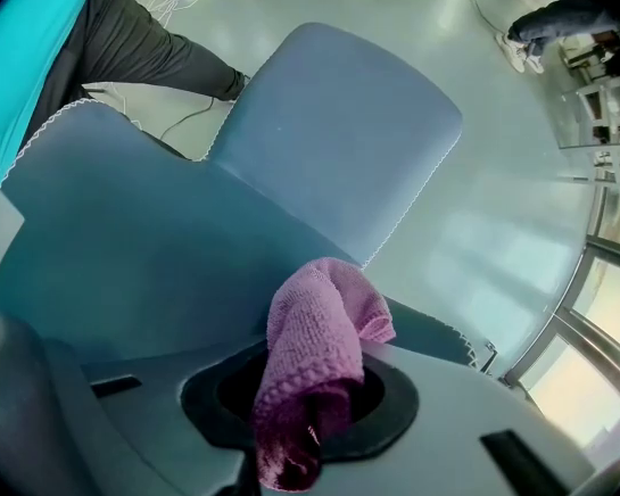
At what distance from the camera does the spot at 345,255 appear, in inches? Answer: 11.7 inches
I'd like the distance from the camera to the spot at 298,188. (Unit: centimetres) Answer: 28.2 centimetres
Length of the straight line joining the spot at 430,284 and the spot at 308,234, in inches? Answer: 32.9 inches
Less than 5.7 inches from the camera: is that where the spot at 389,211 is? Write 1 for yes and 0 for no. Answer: 0
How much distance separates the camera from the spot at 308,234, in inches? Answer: 10.8 inches
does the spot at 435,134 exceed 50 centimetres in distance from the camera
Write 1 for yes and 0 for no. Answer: 0
